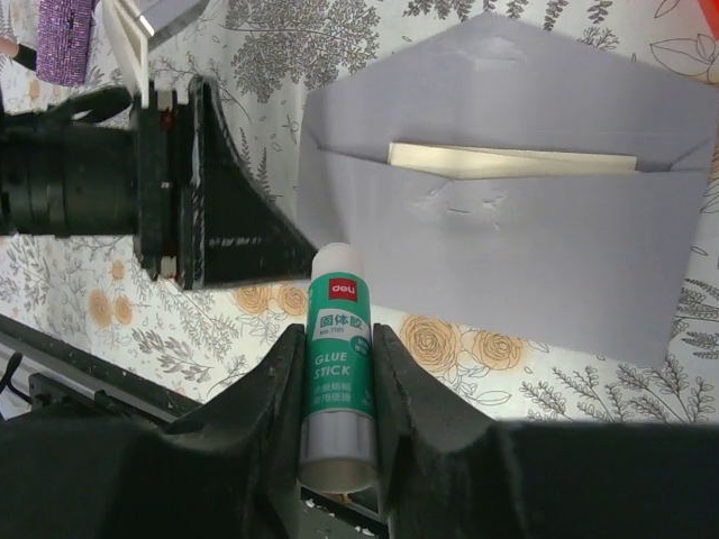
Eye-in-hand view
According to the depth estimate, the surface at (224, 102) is 0.360 m from the camera.
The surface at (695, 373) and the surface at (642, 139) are 0.112 m apart.
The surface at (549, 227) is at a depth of 0.255 m.
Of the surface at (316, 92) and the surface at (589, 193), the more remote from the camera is the surface at (316, 92).
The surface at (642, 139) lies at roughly 0.229 m from the camera.
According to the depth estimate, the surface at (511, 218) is 0.264 m from the camera.
